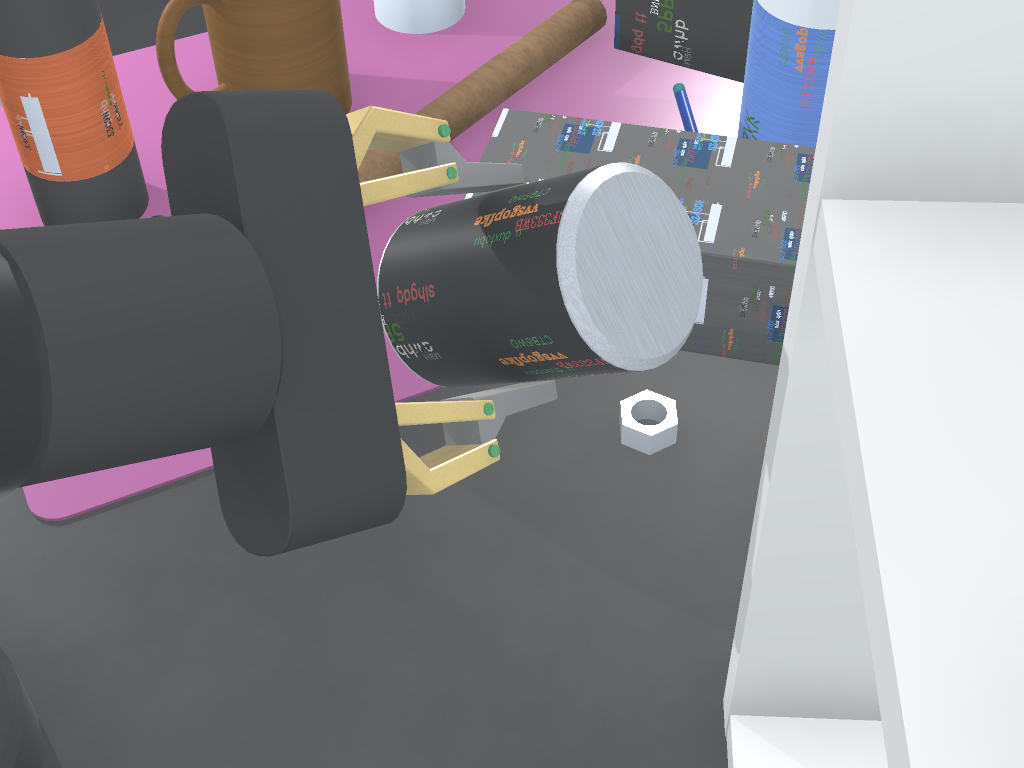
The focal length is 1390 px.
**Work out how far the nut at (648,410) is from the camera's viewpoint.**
65.6 centimetres.

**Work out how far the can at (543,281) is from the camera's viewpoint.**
47.1 centimetres.

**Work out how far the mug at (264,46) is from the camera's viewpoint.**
77.0 centimetres.

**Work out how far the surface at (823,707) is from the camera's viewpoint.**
52.3 centimetres.

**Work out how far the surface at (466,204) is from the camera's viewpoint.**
52.5 centimetres.

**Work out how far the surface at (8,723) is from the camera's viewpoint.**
51.3 centimetres.

